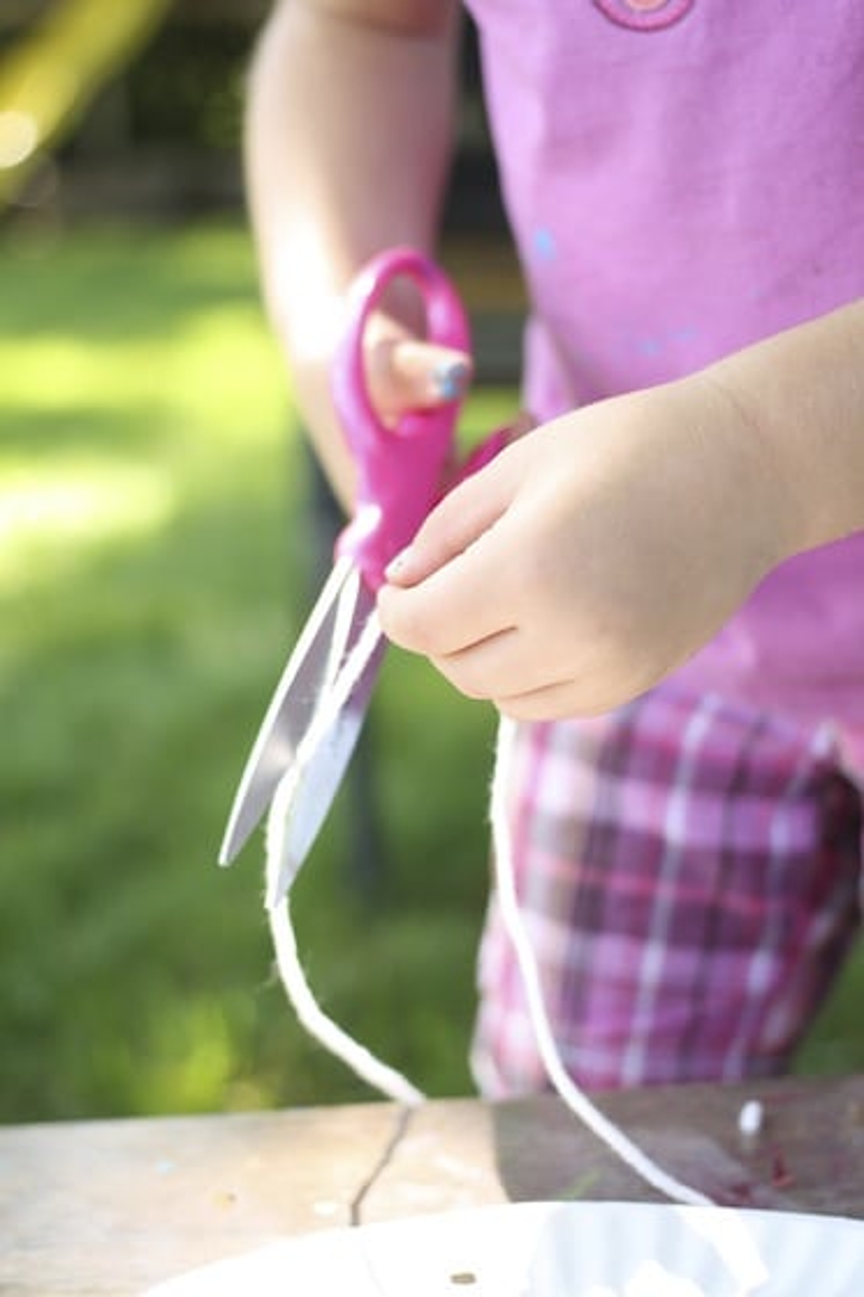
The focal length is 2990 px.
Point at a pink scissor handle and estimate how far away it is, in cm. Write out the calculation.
Location: (411, 436)
Opposite edges: (376, 589), (408, 248)
Size in the image = sqrt((408 - 376)^2 + (589 - 248)^2) = 342 px
Physical size: about 7.0 cm
Distance from the camera = focal length * physical size / size in the image = 2990 * 7.0 / 342 = 61.2 cm
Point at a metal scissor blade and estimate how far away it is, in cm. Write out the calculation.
Location: (293, 705)
Opposite edges: (223, 862), (353, 566)
Size in the image = sqrt((353 - 223)^2 + (862 - 566)^2) = 323 px
Physical size: about 6.2 cm
Distance from the camera = focal length * physical size / size in the image = 2990 * 6.2 / 323 = 57.4 cm
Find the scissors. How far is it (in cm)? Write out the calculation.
Location: (357, 577)
Opposite edges: (269, 906), (432, 262)
Size in the image = sqrt((432 - 269)^2 + (906 - 262)^2) = 664 px
Physical size: about 12.9 cm
Distance from the camera = focal length * physical size / size in the image = 2990 * 12.9 / 664 = 58.1 cm
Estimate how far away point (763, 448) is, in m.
0.516
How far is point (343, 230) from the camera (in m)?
0.698
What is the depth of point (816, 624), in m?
0.687
